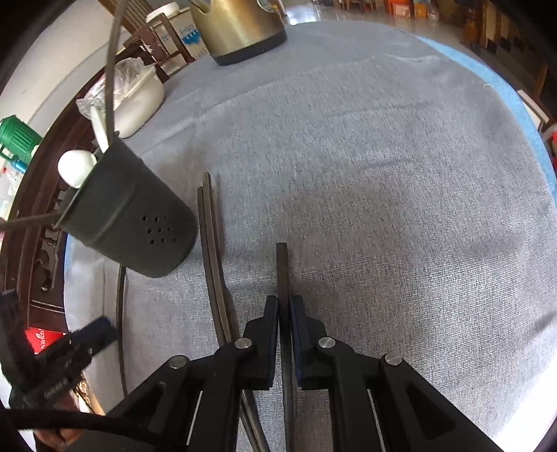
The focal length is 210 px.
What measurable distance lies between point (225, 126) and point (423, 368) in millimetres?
275

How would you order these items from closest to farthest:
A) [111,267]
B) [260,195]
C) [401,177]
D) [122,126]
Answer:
[401,177], [260,195], [111,267], [122,126]

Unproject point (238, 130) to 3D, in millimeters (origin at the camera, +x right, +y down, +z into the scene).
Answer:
(-44, -116, 194)

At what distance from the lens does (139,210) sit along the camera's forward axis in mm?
112

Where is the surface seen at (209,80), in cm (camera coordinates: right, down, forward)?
(-12.8, -29.1, 28.0)

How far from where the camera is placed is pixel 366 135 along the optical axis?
0.482ft

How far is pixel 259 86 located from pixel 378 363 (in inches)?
11.70

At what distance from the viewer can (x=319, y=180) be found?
0.147 meters

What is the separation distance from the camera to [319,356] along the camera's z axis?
2.93 inches

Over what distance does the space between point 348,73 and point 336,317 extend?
253 millimetres

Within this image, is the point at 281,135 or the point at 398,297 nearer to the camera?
the point at 398,297

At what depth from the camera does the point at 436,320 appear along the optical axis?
9.6 cm

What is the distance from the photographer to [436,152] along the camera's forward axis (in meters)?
0.123

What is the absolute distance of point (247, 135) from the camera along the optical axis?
0.613 feet

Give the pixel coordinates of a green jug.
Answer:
[17,138]

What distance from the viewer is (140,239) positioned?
4.75 inches

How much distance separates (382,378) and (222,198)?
0.164 m

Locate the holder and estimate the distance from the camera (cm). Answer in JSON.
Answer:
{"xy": [132, 222], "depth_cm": 11.1}

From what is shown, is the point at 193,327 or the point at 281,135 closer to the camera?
the point at 193,327
